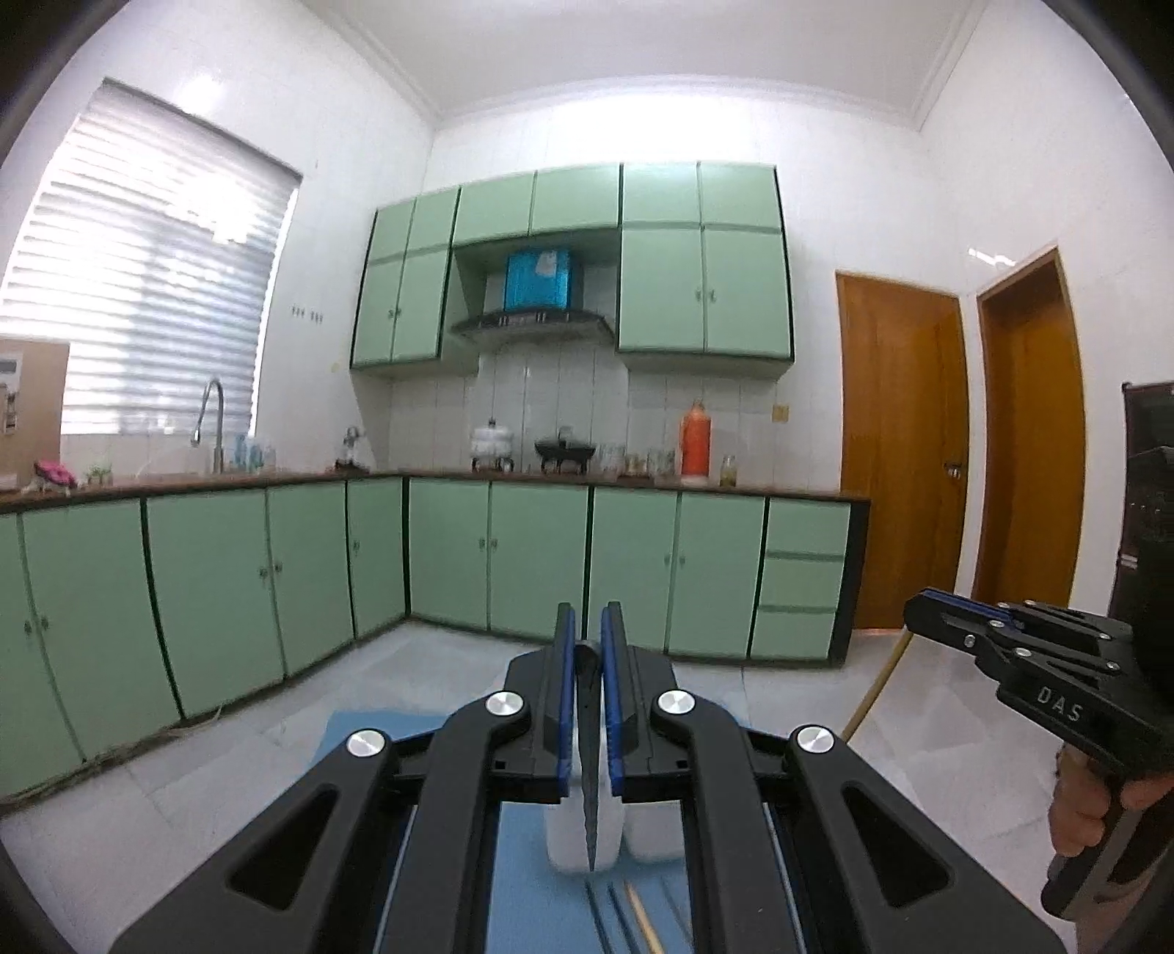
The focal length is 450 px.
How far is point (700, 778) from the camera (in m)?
0.059
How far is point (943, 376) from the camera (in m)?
1.898
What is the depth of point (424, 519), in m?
2.057
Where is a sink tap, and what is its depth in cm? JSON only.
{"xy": [218, 455], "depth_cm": 133.6}
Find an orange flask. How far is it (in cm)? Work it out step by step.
Location: (695, 425)
Opposite edges: (695, 401), (695, 478)
Size in the image = 478 - 401 = 77 px
Physical size: about 32.1 cm
Distance from the camera = focal length * physical size / size in the image = 450 * 32.1 / 77 = 187.6 cm
